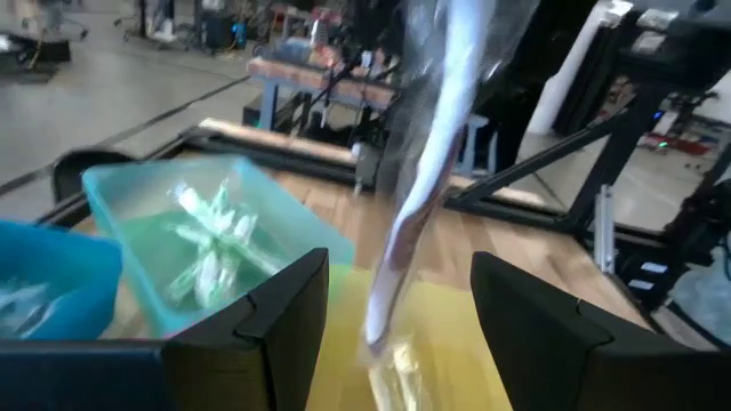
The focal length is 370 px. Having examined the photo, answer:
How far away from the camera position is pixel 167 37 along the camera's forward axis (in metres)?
5.045

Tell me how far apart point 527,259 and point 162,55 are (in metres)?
5.609

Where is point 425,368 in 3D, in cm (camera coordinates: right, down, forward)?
(5.4, 14.9, 34.5)

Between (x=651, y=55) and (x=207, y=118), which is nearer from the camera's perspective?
(x=651, y=55)

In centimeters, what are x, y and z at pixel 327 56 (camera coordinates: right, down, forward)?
(-20.3, -76.1, 184.5)

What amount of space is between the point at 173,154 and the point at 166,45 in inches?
222.99

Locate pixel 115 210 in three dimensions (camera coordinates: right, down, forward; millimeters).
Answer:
(-286, 2, 417)

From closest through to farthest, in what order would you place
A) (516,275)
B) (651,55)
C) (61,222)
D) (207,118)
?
(516,275)
(651,55)
(61,222)
(207,118)

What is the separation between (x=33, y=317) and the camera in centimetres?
27.8

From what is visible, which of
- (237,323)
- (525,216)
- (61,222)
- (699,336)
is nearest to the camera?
(237,323)

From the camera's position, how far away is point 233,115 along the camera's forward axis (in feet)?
11.348

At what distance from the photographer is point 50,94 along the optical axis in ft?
9.791

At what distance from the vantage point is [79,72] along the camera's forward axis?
11.670 feet

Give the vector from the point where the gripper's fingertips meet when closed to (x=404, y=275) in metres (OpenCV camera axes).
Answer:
(0.001, 0.002, 0.006)

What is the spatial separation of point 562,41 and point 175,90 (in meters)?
4.262

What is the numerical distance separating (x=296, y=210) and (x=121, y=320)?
0.201 meters

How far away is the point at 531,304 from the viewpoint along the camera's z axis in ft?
0.240

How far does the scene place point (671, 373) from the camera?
0.044 m

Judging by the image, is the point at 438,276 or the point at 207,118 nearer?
the point at 438,276

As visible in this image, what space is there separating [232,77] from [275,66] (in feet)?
11.592

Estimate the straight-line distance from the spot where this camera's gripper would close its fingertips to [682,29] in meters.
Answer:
0.131

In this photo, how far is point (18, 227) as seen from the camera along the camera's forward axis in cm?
30.0

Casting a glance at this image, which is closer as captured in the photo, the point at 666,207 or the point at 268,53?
the point at 268,53

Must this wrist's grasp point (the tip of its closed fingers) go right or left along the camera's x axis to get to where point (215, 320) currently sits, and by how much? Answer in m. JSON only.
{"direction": "left", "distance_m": 0.037}

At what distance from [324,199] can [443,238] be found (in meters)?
0.200

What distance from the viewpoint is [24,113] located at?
2.581m

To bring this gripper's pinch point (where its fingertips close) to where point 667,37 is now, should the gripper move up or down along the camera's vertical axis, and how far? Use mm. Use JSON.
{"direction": "up", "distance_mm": 82}
